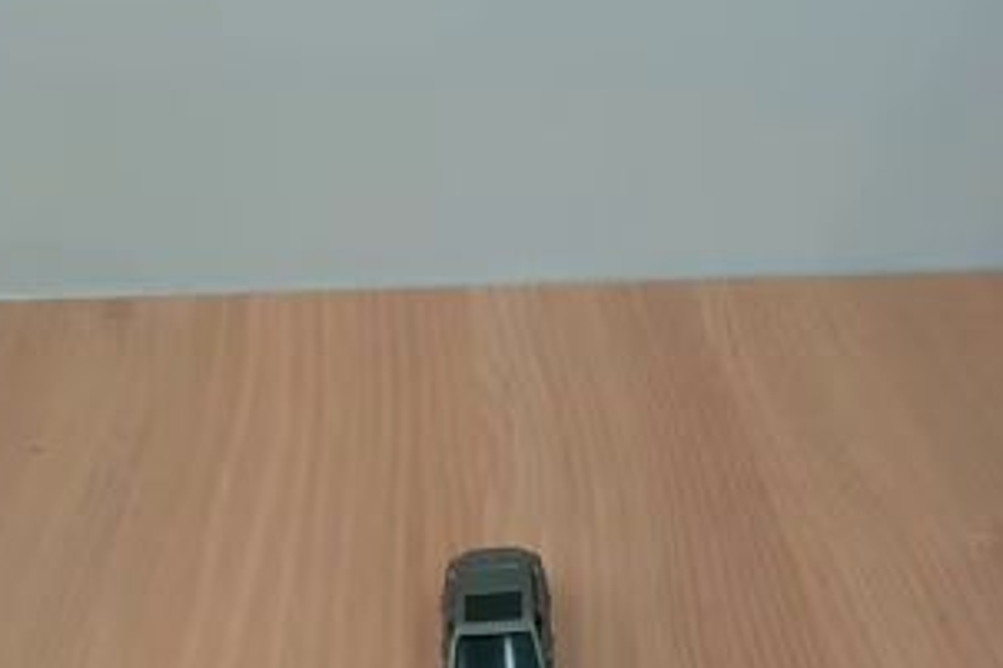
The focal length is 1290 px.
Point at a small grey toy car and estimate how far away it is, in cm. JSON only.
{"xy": [496, 603], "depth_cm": 30.1}
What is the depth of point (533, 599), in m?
0.303
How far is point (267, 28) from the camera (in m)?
0.429
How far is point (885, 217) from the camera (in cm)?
47.3
